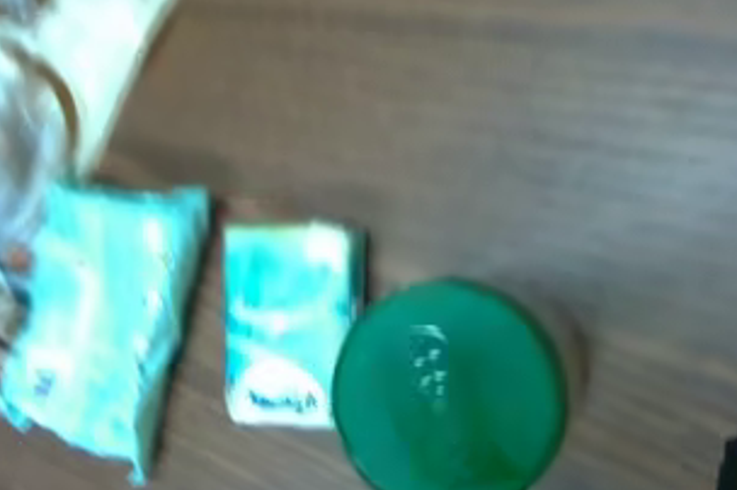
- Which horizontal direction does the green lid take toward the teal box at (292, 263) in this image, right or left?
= left
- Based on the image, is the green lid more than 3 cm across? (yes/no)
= Yes.
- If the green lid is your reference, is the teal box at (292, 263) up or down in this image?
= up
